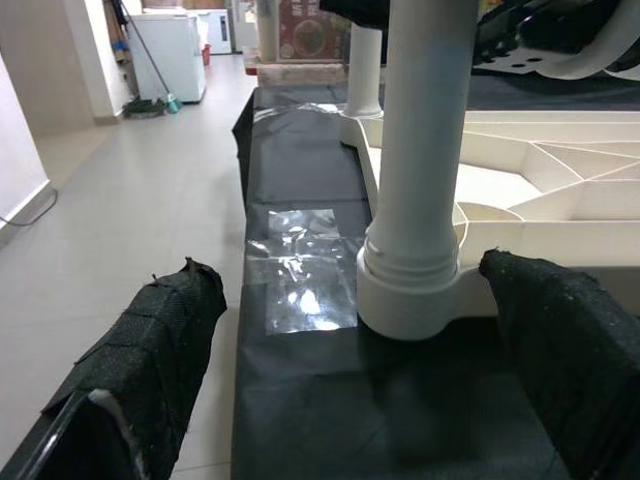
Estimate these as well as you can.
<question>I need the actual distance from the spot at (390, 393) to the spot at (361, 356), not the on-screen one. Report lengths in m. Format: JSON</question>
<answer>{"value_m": 0.027}</answer>
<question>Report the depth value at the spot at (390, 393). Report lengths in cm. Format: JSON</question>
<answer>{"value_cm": 20.1}</answer>
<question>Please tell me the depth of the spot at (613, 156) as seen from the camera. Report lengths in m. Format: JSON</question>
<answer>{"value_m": 0.360}</answer>
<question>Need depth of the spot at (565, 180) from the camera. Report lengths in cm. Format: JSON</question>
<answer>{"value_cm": 34.1}</answer>
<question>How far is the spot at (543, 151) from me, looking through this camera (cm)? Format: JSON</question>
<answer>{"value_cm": 37.7}</answer>
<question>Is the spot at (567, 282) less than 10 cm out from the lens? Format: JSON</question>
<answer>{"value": true}</answer>
